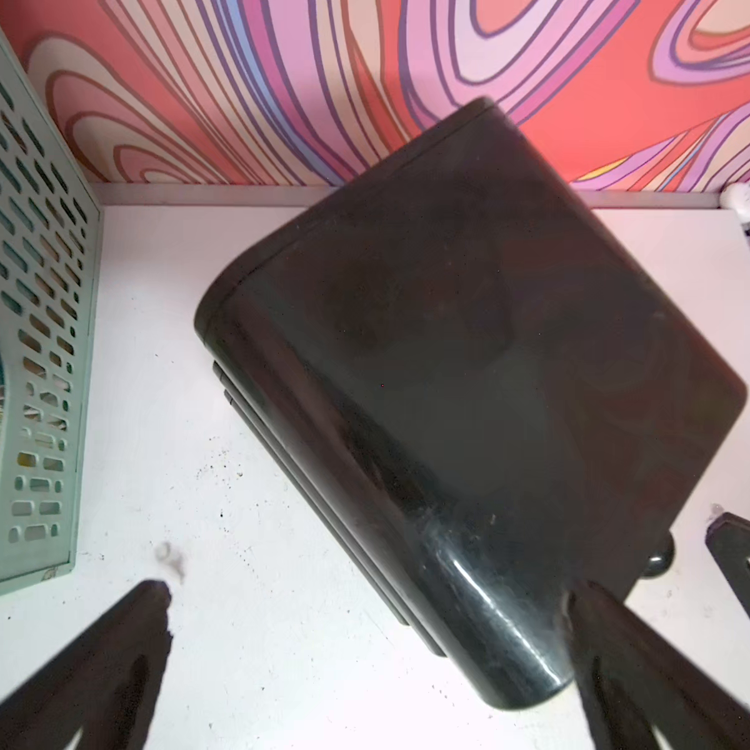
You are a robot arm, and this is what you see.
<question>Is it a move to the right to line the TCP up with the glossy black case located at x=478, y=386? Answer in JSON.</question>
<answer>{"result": true}</answer>
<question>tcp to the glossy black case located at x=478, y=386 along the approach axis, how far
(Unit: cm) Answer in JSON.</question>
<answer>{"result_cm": 8.6}</answer>
